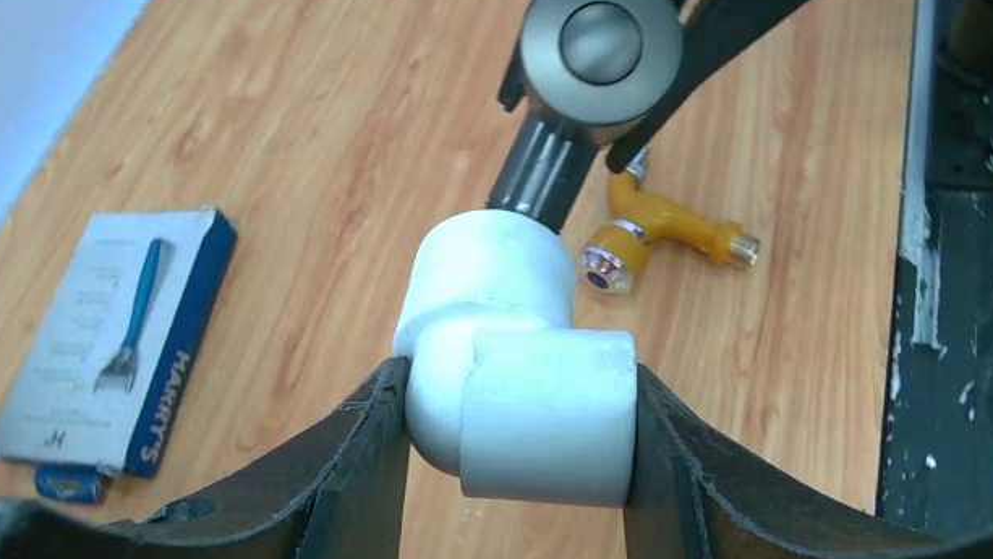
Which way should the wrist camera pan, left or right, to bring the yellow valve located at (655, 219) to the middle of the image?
right

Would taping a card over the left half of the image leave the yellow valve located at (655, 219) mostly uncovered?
yes

